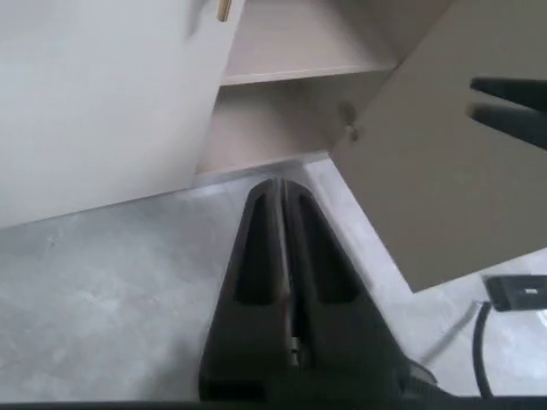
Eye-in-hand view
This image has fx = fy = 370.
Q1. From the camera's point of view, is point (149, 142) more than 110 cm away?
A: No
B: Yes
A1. A: No

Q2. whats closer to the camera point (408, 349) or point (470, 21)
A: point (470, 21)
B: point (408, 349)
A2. A: point (470, 21)

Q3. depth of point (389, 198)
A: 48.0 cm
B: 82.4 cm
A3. B: 82.4 cm

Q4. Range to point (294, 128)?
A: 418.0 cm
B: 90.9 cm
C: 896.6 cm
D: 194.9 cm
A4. B: 90.9 cm

